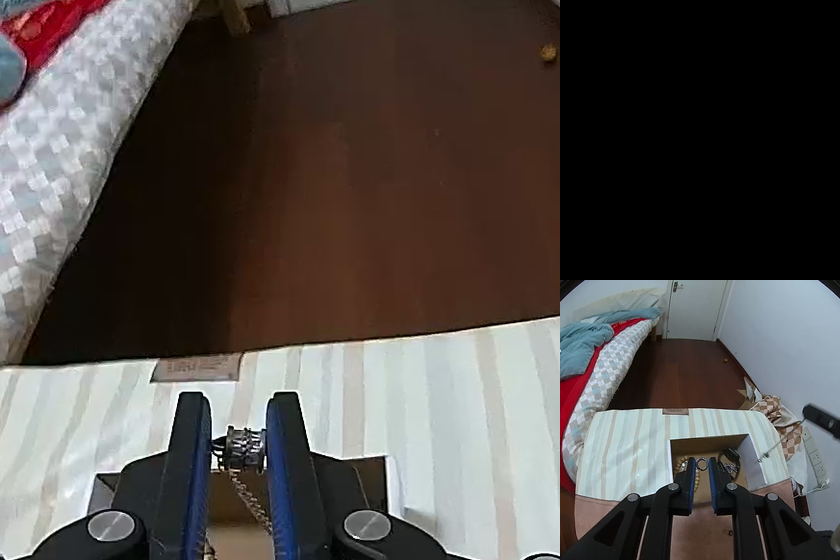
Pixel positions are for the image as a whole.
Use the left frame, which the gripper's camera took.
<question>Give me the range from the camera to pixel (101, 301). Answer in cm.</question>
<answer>Approximately 125cm</answer>
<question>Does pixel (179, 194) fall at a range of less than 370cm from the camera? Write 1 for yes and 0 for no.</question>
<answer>1</answer>
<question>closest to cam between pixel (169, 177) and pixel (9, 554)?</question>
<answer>Pixel (9, 554)</answer>
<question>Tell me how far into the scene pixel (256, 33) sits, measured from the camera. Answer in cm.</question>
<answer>Approximately 212cm</answer>
